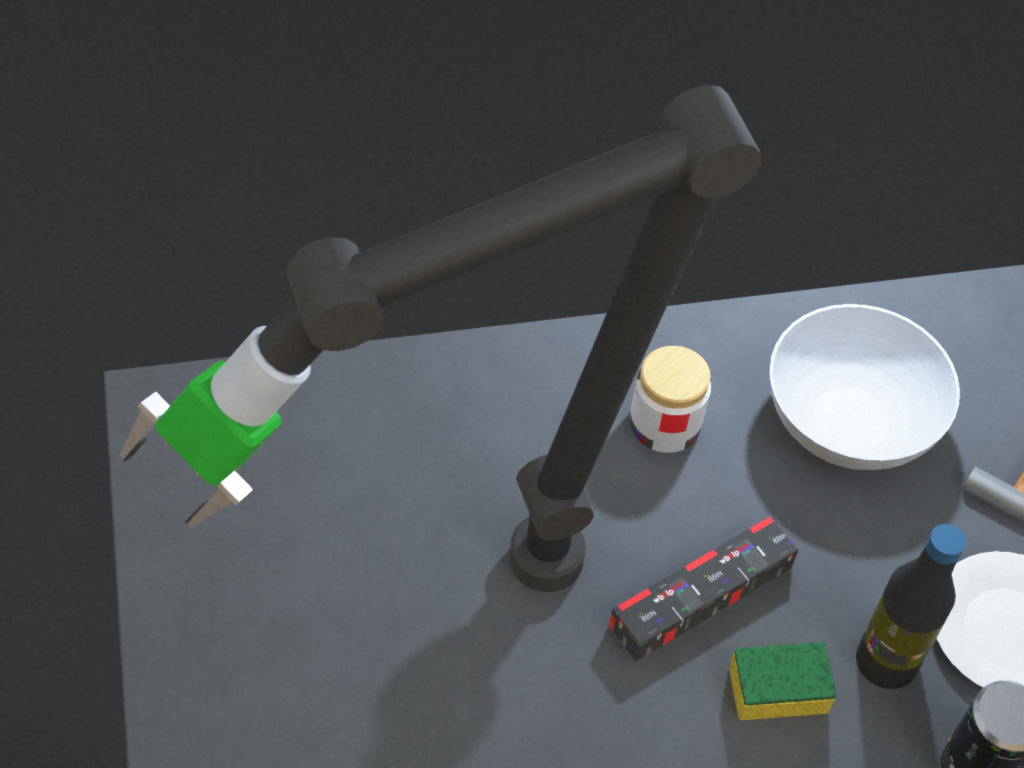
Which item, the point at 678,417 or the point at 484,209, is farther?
the point at 678,417

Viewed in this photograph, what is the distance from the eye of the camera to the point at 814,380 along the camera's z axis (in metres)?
1.843

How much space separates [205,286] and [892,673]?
1.680 meters

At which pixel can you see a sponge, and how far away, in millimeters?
(782, 681), 1610 millimeters

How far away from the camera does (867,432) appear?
1.815m

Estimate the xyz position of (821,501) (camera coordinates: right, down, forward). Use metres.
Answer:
(0.312, 0.118, 1.769)

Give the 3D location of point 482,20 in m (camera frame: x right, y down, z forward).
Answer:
(-0.057, -0.703, 3.396)

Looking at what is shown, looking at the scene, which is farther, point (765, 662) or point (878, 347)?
point (878, 347)

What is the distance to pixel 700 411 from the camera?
5.726 ft

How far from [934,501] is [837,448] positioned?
110 mm

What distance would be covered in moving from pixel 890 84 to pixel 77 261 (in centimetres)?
154.9

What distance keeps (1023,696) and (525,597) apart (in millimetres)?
467

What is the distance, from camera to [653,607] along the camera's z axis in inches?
65.00

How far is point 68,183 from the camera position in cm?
311.0

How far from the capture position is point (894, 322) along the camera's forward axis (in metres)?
1.823

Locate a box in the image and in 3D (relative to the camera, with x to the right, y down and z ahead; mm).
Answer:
(702, 588), at (181, 194, 1665)

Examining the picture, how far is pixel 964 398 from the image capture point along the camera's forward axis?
185.1 centimetres

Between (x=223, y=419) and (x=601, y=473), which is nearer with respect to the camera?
(x=223, y=419)

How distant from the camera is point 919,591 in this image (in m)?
1.525
